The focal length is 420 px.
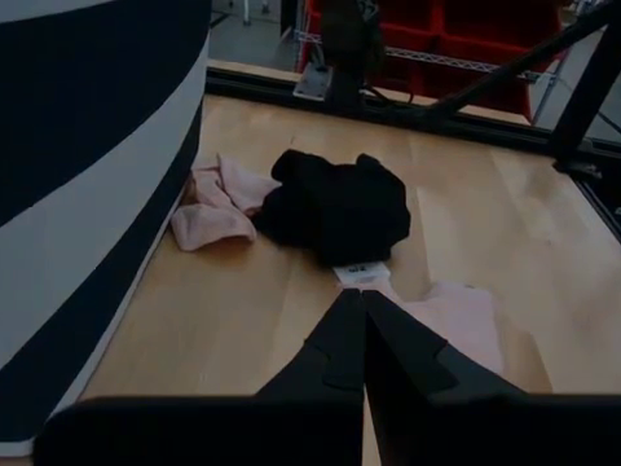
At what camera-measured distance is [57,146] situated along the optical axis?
0.166 meters

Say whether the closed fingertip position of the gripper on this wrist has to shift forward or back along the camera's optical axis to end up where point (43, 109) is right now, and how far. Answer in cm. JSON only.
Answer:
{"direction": "forward", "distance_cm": 4.2}

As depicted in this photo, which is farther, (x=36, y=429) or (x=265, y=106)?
(x=265, y=106)

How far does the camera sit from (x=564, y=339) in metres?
0.350

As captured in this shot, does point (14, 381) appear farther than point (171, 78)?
No

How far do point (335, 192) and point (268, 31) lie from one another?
12.933ft

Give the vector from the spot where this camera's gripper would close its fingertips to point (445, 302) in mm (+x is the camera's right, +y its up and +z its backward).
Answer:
(105, -41, -255)

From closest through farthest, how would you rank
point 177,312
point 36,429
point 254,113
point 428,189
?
1. point 36,429
2. point 177,312
3. point 428,189
4. point 254,113

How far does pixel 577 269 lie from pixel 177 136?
41.7 centimetres

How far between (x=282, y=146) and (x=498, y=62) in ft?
5.409

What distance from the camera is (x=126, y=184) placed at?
0.794ft

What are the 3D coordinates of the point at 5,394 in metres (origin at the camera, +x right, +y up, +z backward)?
(-0.132, -0.070, -0.185)

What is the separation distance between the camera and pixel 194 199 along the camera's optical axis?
0.404 m

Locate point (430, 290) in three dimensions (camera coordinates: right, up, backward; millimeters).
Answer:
(110, -53, -378)

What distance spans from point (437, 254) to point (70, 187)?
13.25 inches

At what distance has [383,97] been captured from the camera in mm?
691

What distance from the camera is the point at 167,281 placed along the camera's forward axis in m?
0.348

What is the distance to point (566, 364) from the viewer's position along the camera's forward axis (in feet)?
1.075

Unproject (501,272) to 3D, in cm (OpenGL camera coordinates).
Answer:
(19.2, -4.0, -41.2)

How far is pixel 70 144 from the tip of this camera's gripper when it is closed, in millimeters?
141

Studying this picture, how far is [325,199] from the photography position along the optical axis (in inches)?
14.44

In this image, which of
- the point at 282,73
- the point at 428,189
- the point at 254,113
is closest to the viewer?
the point at 428,189

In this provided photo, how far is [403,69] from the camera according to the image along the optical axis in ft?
6.281

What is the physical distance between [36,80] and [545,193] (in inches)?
23.12

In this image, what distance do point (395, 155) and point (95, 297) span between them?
0.448 metres

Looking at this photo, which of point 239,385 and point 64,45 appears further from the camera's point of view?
point 239,385

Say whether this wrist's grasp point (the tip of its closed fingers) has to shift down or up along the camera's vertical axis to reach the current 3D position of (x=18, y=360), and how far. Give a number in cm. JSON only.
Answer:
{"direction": "down", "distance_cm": 3.5}
